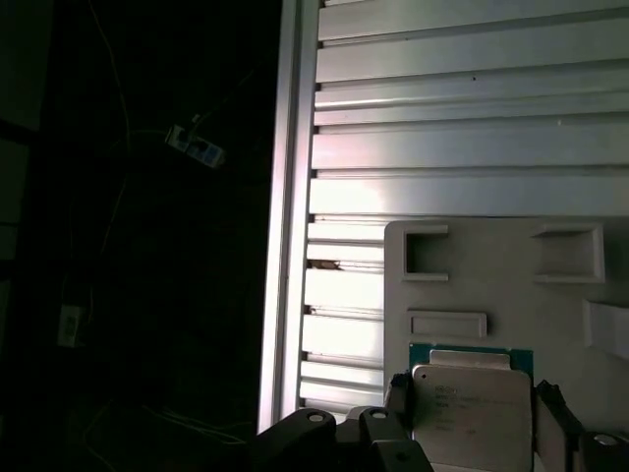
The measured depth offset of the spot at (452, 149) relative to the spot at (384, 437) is 203 mm.
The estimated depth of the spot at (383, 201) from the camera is 316 mm.
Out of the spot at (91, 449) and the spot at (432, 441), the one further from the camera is the spot at (91, 449).
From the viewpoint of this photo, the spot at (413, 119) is 313 mm away.
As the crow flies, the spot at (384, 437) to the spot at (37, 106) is 1898 mm.
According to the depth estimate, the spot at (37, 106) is 1524 mm from the camera.
